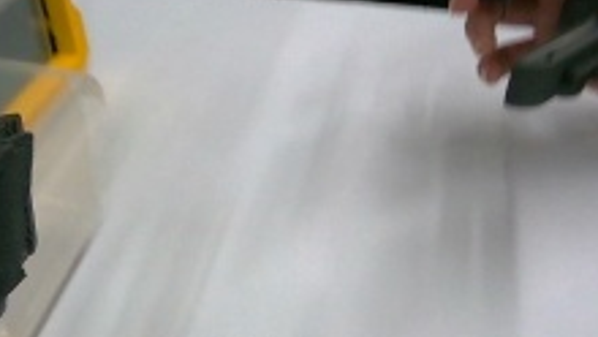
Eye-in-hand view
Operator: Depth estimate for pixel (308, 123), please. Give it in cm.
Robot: 38.1 centimeters
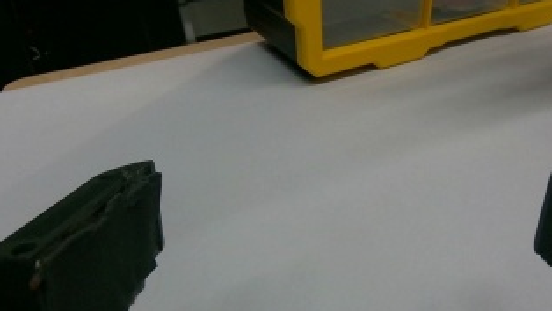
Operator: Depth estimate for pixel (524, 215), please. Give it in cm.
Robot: 18.6 centimeters
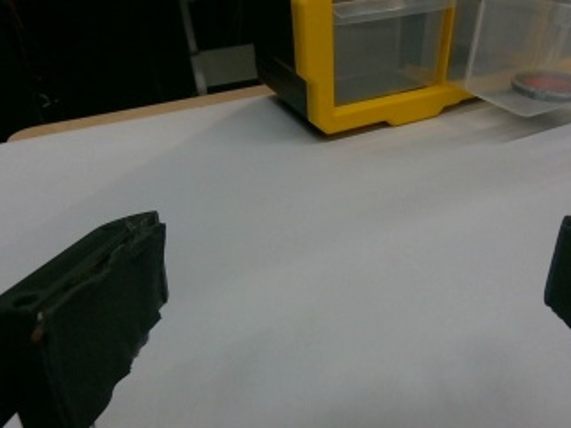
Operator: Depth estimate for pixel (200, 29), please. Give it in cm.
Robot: 150.8 centimeters
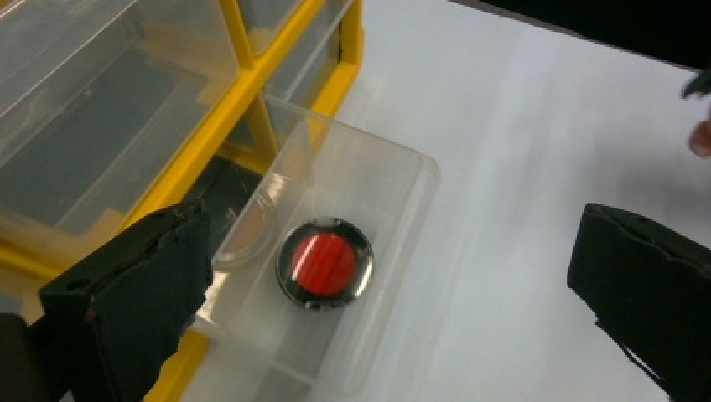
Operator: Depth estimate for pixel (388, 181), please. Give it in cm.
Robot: 21.8 centimeters
